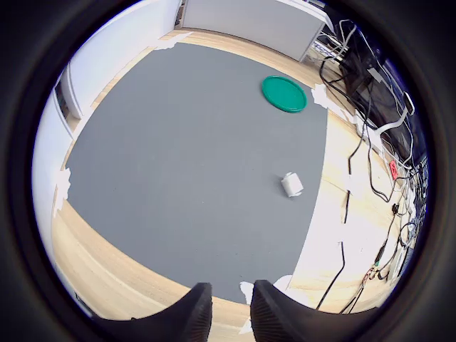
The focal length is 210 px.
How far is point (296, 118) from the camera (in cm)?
29.9
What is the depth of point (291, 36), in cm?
30.2
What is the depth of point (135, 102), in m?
0.26
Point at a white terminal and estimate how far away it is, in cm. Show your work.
Location: (292, 184)
Edges: (286, 173), (297, 195)
Apparent size = sqrt((297 - 286)**2 + (195 - 173)**2) = 25 px
Actual size ~ 3.0 cm
Distance = focal length * actual size / apparent size = 210 * 3.0 / 25 = 25.2 cm
